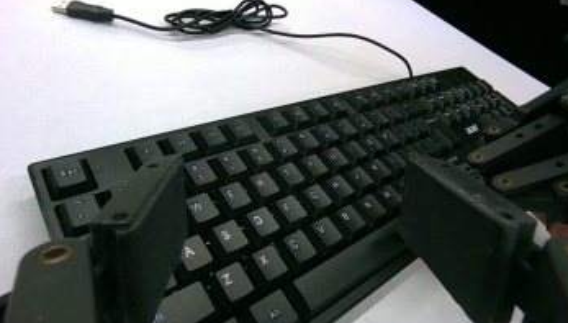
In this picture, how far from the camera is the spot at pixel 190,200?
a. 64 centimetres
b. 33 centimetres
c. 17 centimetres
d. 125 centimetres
c
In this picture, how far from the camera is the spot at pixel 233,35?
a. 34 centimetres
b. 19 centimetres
a
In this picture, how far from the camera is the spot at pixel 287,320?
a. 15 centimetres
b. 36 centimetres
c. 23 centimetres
a
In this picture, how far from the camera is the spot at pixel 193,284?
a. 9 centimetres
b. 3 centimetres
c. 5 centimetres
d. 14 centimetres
d
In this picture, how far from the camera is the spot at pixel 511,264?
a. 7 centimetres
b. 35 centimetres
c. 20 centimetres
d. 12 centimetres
a
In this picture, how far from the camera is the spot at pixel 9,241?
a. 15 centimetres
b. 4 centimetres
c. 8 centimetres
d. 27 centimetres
a
